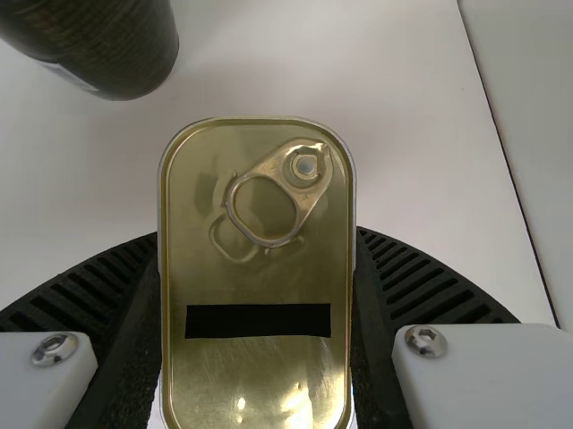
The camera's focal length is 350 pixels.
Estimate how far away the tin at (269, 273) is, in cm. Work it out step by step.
Actual size ≈ 5.2 cm
Endpoints: (160, 273), (353, 273)
Size in pixels = 353 − 160 = 193 px
Distance from the camera = focal length × actual size / size in pixels = 350 × 5.2 / 193 = 9.4 cm
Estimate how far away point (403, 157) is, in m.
0.183
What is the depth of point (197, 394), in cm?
9.4
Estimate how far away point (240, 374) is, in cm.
9.4
